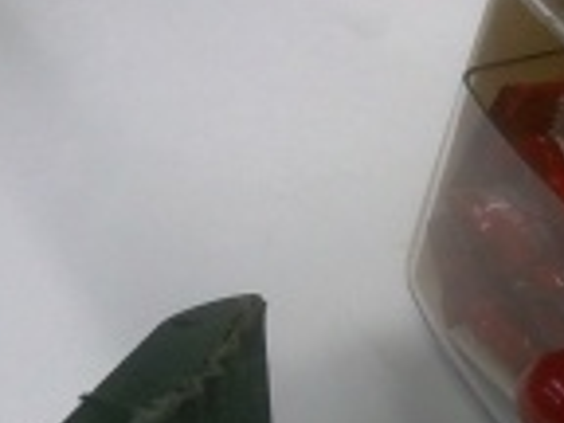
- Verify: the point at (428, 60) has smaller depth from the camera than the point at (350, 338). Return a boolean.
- false
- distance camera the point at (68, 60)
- It's roughly 30.3 centimetres from the lens.
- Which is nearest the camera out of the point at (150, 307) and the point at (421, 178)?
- The nearer one is the point at (150, 307).
